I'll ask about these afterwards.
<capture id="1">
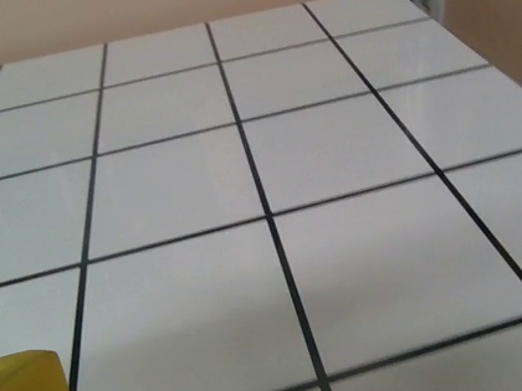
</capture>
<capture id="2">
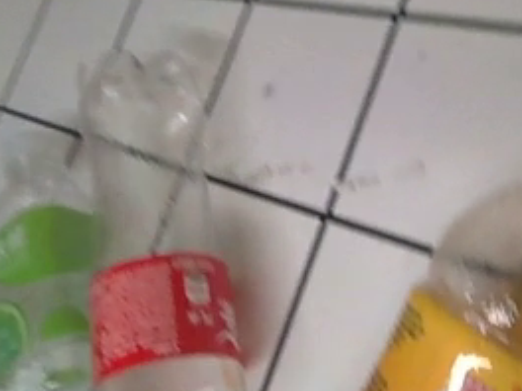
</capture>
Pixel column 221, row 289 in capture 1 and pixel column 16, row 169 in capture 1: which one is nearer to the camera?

Pixel column 221, row 289 in capture 1

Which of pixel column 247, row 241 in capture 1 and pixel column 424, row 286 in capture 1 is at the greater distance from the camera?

Pixel column 247, row 241 in capture 1

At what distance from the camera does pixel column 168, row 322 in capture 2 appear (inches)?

12.7 inches

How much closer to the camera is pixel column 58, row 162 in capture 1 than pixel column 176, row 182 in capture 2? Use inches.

3.2 inches

